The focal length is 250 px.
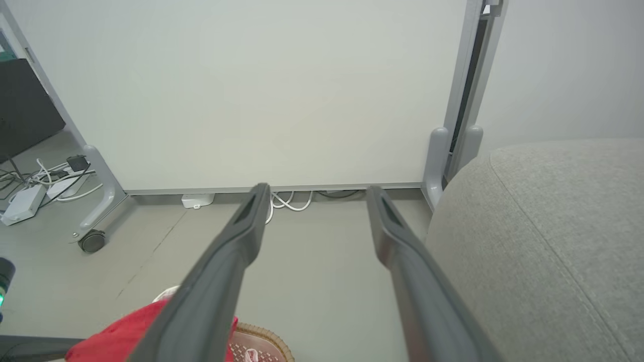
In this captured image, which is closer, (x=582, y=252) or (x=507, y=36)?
(x=582, y=252)

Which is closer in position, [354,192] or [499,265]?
[499,265]

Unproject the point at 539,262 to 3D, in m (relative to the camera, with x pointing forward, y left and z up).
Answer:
(0.188, -0.175, -0.065)

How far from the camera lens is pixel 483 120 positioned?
0.56 metres

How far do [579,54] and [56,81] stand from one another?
1.18 meters

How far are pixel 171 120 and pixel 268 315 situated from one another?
1.710ft

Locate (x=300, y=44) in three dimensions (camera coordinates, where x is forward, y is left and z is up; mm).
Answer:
(497, 38, 277)

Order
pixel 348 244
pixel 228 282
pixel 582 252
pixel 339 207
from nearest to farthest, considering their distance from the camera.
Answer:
1. pixel 228 282
2. pixel 582 252
3. pixel 348 244
4. pixel 339 207

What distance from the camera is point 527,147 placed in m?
0.30

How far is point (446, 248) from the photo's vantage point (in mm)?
321

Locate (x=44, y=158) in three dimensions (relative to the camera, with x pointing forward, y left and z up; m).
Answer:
(1.316, 1.552, 0.123)

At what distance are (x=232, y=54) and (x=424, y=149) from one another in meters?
0.50

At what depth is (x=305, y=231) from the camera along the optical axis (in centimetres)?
67.3

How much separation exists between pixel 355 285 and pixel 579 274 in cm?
41.7

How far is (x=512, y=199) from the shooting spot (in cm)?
24.0

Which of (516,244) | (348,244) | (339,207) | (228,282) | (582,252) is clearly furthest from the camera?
(339,207)

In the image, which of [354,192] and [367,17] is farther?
[354,192]

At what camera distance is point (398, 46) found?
1.593 feet

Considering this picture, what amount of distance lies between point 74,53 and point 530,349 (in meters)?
0.91

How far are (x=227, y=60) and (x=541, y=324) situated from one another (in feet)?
2.04

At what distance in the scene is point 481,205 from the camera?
0.27m

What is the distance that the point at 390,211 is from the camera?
0.09 meters

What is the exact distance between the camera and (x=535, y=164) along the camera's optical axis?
0.26 m
